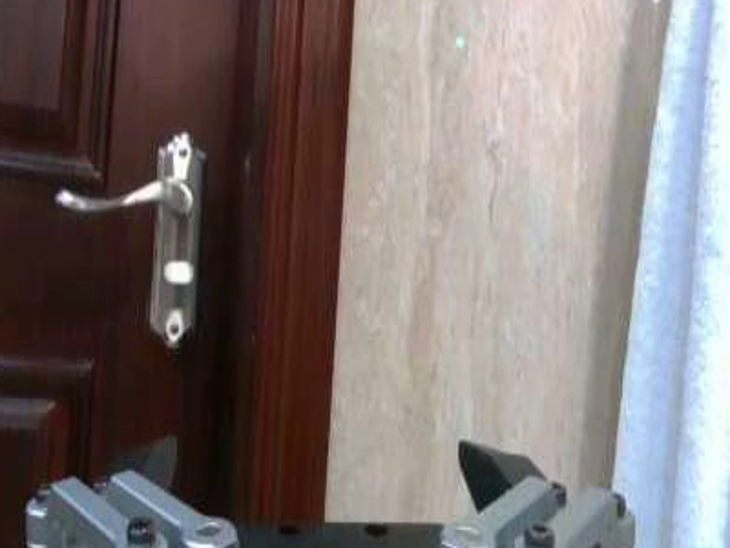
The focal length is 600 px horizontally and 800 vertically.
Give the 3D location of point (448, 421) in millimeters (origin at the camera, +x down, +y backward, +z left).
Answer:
(98, -532, -72)

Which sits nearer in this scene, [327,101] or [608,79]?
[327,101]

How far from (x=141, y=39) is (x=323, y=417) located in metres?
0.309

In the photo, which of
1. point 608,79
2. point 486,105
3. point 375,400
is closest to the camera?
point 375,400

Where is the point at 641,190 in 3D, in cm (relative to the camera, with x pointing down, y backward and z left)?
(-6.2, -62.0, -27.4)

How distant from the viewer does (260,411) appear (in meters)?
0.458

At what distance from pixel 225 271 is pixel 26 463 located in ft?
0.713

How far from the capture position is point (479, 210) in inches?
21.42

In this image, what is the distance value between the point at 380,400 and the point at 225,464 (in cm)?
14.0

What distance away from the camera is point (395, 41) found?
0.512m

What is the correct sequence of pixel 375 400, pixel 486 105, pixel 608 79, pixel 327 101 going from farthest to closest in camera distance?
1. pixel 608 79
2. pixel 486 105
3. pixel 375 400
4. pixel 327 101

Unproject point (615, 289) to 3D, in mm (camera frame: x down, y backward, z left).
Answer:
(12, -602, -242)

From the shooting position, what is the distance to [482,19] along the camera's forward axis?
1.792ft

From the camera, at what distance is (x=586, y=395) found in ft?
1.929

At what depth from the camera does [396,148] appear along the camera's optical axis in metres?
0.513

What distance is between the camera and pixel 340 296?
49.3cm

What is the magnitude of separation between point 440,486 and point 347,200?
0.206 metres

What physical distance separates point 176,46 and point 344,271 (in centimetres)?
22.9

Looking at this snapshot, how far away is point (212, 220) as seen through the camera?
0.543m

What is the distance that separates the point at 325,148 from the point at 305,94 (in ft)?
0.120

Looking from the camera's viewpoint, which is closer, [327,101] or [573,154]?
[327,101]

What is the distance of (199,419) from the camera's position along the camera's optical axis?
54.2cm

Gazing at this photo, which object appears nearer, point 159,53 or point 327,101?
point 327,101
